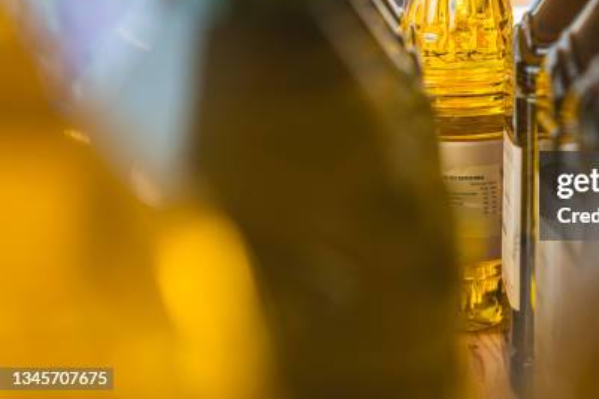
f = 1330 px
1. For the log: distance between the bottle label located at (511, 221) and the ridged plastic bottle located at (468, 93), in centimetres?
19.6
2. Figure out whether the bottle label located at (511, 221) or the ridged plastic bottle located at (468, 93) is nearer the camera.
bottle label
